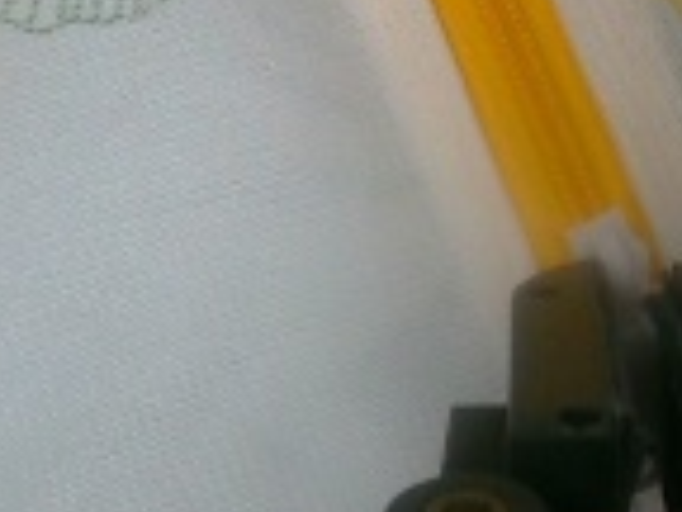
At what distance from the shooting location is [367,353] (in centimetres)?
12.5

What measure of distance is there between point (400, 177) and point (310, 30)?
2.1 centimetres

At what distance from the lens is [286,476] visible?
0.12m

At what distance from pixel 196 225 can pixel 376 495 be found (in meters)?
0.04

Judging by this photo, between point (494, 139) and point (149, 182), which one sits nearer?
point (494, 139)

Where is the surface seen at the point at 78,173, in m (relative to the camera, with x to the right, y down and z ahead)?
(-0.030, -0.010, 0.131)

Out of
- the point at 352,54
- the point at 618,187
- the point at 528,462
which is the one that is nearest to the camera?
the point at 528,462

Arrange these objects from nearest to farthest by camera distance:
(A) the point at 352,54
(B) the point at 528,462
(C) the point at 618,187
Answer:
(B) the point at 528,462 → (C) the point at 618,187 → (A) the point at 352,54

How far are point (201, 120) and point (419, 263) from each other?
32 millimetres

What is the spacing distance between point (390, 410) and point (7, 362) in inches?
1.90

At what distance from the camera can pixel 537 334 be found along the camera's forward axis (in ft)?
0.28

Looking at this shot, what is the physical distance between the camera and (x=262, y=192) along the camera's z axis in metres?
0.13

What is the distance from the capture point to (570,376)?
7.9cm

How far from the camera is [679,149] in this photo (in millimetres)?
116

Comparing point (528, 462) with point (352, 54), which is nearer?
point (528, 462)

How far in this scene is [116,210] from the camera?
0.13m

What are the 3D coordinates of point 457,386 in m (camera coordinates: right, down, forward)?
(0.013, 0.014, 0.111)

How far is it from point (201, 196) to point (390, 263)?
2.4 centimetres

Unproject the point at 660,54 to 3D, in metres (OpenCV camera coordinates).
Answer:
(0.039, -0.025, 0.122)

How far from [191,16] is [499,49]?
3.8cm

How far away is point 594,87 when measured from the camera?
11.4 cm

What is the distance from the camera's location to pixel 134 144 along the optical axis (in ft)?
0.43
